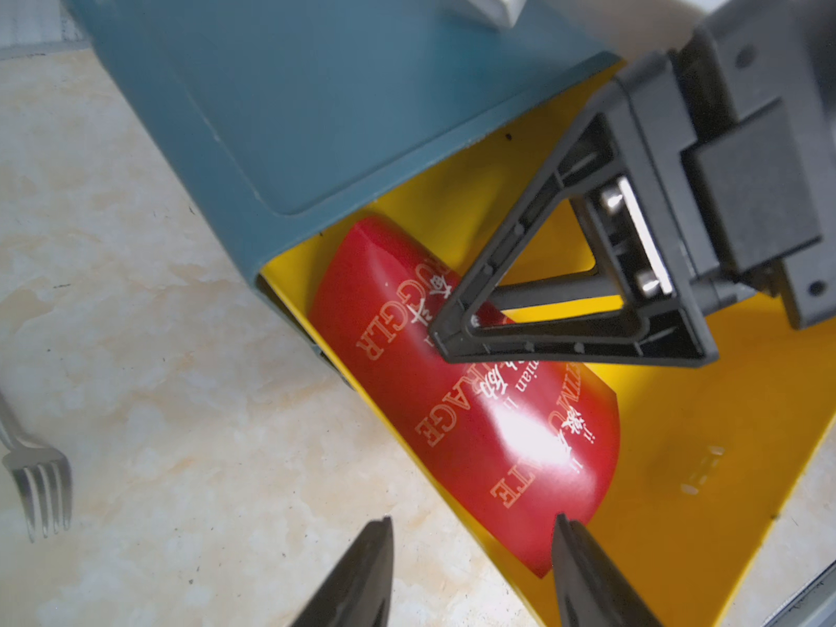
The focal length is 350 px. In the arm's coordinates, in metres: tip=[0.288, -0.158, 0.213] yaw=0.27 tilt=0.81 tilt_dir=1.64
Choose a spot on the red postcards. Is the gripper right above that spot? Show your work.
Red postcards: pixel (438, 424)
Going straight down, the gripper lands at: (413, 480)
Gap right in the image ≈ -0.003 m
Gap up in the image ≈ 0.029 m
Image right, in the arm's axes = (cos(yaw), sin(yaw)) = (cos(0.27), sin(0.27)) = (0.964, 0.267)
Image up, in the arm's axes = (-sin(yaw), cos(yaw)) = (-0.267, 0.964)
Move = gap right × image right + gap up × image up = -0.003 × (0.964, 0.267) + 0.029 × (-0.267, 0.964) = (-0.011, 0.027) m
Target = tip + move = (0.288, -0.158) + (-0.011, 0.027) = (0.277, -0.131) m
Distance to move = √((-0.011)² + 0.027²) = 0.029 m
Lined up (within 0.02 m)? 0.029 ≥ 0.02, so no
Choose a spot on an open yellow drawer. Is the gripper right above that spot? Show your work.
Open yellow drawer: pixel (764, 433)
Going straight down, the gripper lands at: (413, 480)
Gap right in the image ≈ 0.133 m
Gap up in the image ≈ 0.027 m
Image right, in the arm's axes = (cos(yaw), sin(yaw)) = (cos(0.27), sin(0.27)) = (0.964, 0.267)
Image up, in the arm's axes = (-sin(yaw), cos(yaw)) = (-0.267, 0.964)
Move = gap right × image right + gap up × image up = 0.133 × (0.964, 0.267) + 0.027 × (-0.267, 0.964) = (0.121, 0.062) m
Target = tip + move = (0.288, -0.158) + (0.121, 0.062) = (0.409, -0.096) m
Distance to move = √(0.121² + 0.062²) = 0.136 m
Lined up (within 0.02 m)? 0.136 ≥ 0.02, so no
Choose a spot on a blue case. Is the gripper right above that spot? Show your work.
Blue case: pixel (357, 109)
Going straight down, the gripper lands at: (413, 480)
Gap right in the image ≈ -0.037 m
Gap up in the image ≈ 0.112 m
Image right, in the arm's axes = (cos(yaw), sin(yaw)) = (cos(0.27), sin(0.27)) = (0.964, 0.267)
Image up, in the arm's axes = (-sin(yaw), cos(yaw)) = (-0.267, 0.964)
Move = gap right × image right + gap up × image up = -0.037 × (0.964, 0.267) + 0.112 × (-0.267, 0.964) = (-0.066, 0.098) m
Target = tip + move = (0.288, -0.158) + (-0.066, 0.098) = (0.222, -0.060) m
Distance to move = √((-0.066)² + 0.098²) = 0.118 m
Lined up (within 0.02 m)? 0.118 ≥ 0.02, so no
